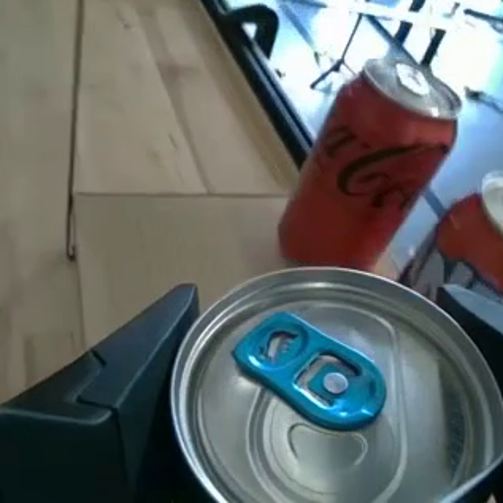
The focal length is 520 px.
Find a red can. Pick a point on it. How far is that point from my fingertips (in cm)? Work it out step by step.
Where the fingertips would meet: pixel (332, 306), depth: about 10.9 cm
Red can: pixel (387, 137), depth: about 24.2 cm
Ahead = object depth - fingertip depth = 24.2 - 10.9 = 13.3 cm
Right of the fingertips: about 3.9 cm
Down from the fingertips: about -5.7 cm
Straight-line distance = sqrt(ahead^2 + right^2 + down^2) = sqrt(13.3^2 + 3.9^2 + (-5.7)^2) = 15.0 cm
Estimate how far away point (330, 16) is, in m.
3.357
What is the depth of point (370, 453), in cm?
7.7
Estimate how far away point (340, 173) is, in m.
0.261
